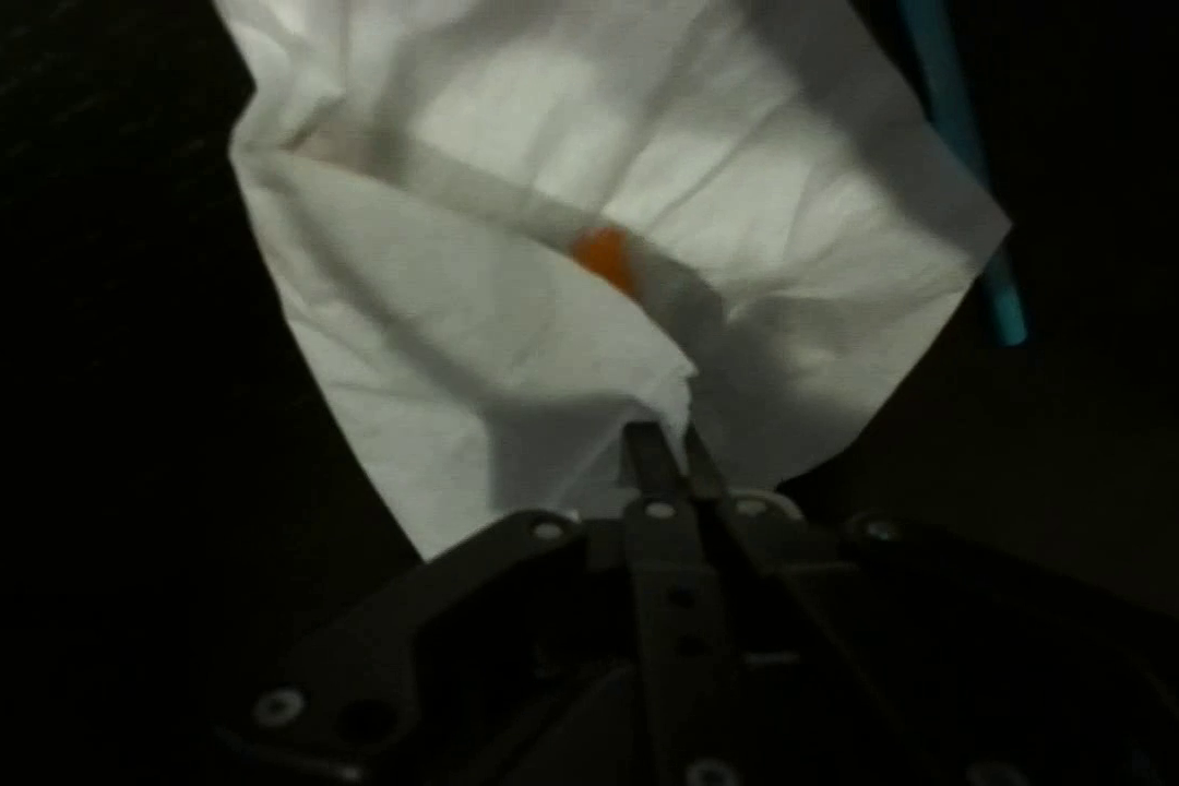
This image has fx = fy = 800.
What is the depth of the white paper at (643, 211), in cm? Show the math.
Physical size ≈ 13.7 cm
Edge pixels: (279, 288), (944, 148)
Size in pixels = sqrt((944 - 279)^2 + (288 - 148)^2) = 680 px
Distance from the camera = focal length * physical size / size in pixels = 800 * 13.7 / 680 = 16.1 cm
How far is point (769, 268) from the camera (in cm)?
17.1
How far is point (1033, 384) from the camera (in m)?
0.239
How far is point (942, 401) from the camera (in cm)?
23.5
